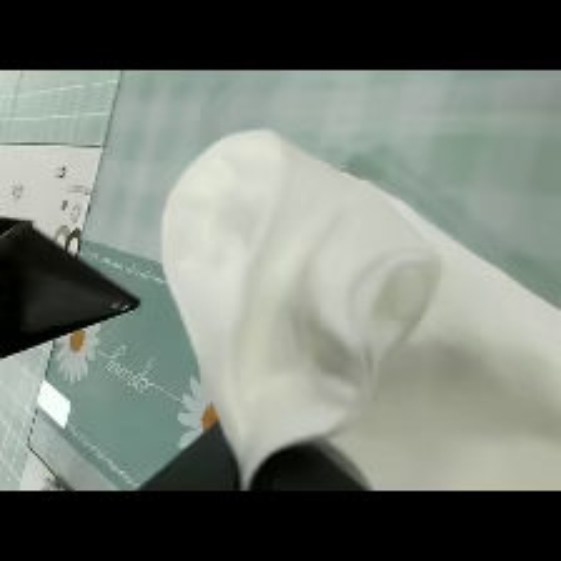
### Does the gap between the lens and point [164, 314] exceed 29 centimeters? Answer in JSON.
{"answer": true}

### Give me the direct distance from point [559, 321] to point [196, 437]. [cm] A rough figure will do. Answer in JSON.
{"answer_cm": 36}

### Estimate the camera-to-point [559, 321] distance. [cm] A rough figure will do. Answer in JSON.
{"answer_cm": 33}

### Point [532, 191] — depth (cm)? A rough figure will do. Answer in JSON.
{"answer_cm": 37}

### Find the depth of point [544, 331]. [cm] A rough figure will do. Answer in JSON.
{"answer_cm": 33}

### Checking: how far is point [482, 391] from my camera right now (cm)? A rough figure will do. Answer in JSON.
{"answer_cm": 35}

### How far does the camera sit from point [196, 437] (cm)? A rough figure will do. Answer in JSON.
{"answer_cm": 58}

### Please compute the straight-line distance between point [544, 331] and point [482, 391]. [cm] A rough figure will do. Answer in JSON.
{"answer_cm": 5}

